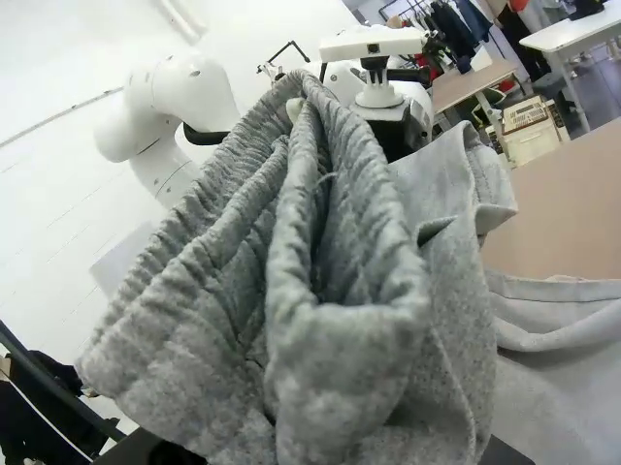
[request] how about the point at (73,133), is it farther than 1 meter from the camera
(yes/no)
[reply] Yes
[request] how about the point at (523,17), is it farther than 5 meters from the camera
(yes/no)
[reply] No
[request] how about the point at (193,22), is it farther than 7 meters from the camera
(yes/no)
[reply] No
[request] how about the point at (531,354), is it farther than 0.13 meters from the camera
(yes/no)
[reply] Yes
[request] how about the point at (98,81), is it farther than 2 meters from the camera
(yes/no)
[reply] Yes
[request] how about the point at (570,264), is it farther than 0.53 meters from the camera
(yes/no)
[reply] No
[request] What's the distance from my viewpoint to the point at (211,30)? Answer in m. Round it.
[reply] ~3.4 meters
